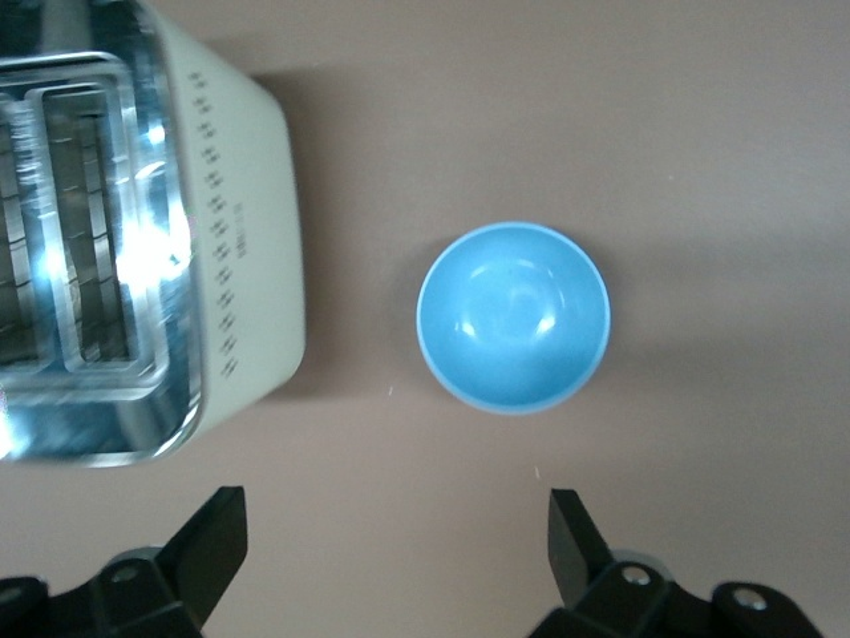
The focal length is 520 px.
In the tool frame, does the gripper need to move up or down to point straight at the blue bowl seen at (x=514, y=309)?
Up.
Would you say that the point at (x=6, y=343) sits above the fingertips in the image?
Yes.
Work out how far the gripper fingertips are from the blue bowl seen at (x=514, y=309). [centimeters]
25.2 centimeters.
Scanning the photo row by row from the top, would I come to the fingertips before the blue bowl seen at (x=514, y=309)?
No.
